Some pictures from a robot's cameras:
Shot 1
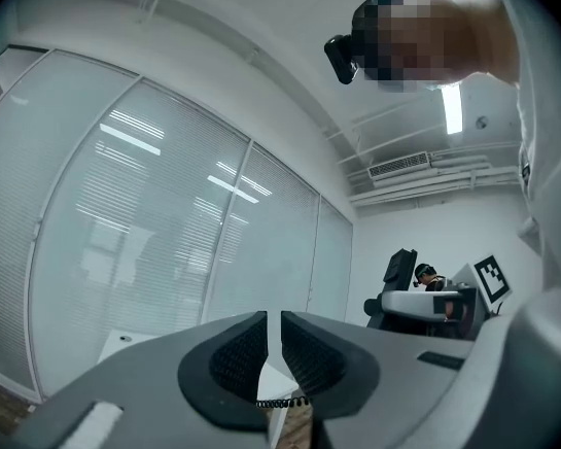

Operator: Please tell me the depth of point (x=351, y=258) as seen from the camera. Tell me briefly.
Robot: Looks like 2.39 m.
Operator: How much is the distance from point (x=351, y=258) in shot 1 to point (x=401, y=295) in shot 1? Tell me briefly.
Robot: About 2.54 m.
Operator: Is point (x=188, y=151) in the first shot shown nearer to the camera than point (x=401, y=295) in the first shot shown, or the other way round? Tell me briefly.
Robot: Looks like point (x=401, y=295) in the first shot shown.
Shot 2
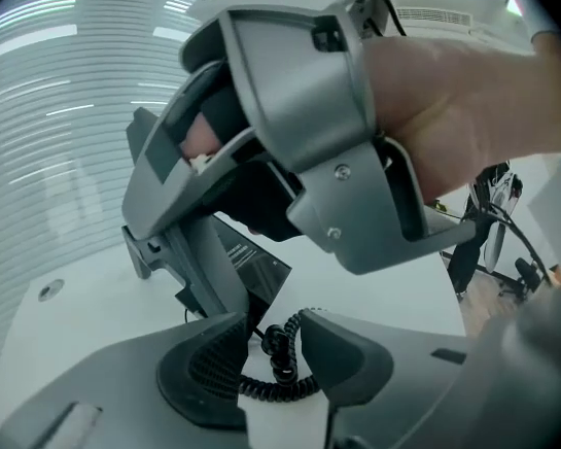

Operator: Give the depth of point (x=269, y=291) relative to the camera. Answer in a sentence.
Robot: That's 0.16 m.
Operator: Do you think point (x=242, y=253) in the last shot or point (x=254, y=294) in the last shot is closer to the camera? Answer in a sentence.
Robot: Point (x=254, y=294) in the last shot is closer.
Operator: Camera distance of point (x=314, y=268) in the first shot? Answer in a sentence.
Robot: That's 1.66 m.
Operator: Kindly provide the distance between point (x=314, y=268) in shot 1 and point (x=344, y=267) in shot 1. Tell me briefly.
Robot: Estimated: 0.79 m.
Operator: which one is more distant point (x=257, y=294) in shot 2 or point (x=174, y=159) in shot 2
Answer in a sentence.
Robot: Point (x=257, y=294) in shot 2 lies farther out.
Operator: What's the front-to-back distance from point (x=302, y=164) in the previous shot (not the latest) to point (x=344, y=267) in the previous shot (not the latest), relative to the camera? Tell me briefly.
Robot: Something like 0.41 m.
